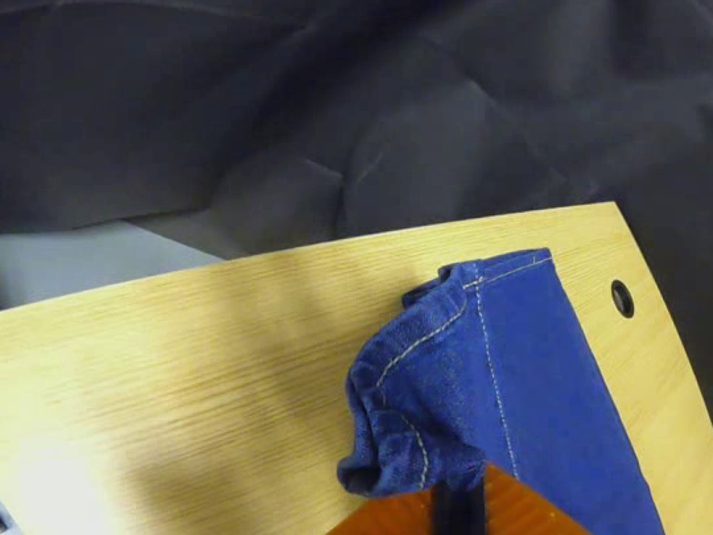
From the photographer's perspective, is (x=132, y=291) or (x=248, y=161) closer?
(x=132, y=291)

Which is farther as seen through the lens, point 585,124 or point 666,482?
point 585,124

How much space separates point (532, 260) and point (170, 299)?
0.34 metres

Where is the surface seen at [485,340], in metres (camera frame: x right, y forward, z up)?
(0.102, 0.321, -0.066)

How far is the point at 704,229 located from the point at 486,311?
0.44 m

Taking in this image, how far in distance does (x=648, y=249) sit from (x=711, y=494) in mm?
503

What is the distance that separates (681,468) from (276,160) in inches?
37.96

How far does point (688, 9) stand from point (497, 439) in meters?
0.68

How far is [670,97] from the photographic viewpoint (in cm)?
46.0

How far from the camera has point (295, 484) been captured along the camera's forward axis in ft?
0.72

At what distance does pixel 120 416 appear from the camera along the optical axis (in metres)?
0.20

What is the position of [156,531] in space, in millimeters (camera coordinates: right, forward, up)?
(-123, 169, -154)

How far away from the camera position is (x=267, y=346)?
10.06 inches

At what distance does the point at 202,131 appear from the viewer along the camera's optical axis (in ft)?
2.31

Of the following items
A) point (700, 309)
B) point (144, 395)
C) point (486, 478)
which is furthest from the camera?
point (700, 309)

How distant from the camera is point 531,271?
0.40 m

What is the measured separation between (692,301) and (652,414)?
23.4cm

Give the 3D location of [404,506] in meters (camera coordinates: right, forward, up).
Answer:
(0.010, 0.105, -0.078)

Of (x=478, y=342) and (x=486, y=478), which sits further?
(x=478, y=342)

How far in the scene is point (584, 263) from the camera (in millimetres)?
477

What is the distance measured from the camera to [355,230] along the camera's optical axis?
94.4 centimetres

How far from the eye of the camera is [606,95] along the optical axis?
543 millimetres

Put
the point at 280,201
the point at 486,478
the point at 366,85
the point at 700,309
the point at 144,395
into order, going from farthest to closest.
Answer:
the point at 280,201, the point at 366,85, the point at 700,309, the point at 144,395, the point at 486,478
